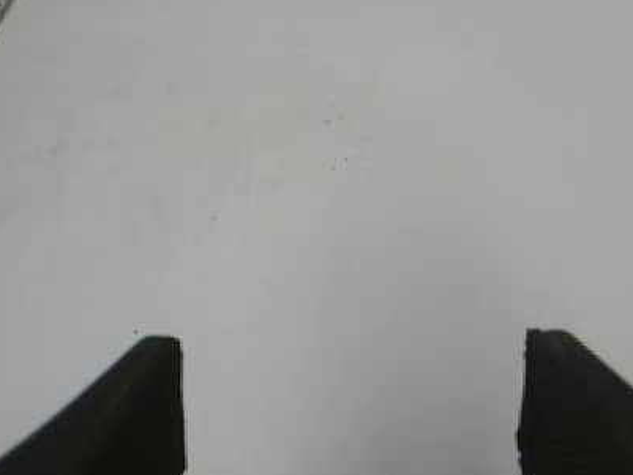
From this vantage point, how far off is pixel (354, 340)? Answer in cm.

Its depth is about 38.4 centimeters.

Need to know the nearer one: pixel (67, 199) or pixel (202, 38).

Closer: pixel (67, 199)

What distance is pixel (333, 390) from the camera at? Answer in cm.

36.8 centimeters, roughly.

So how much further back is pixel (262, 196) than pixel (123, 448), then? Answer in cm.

Depth difference is 34.5 centimeters.

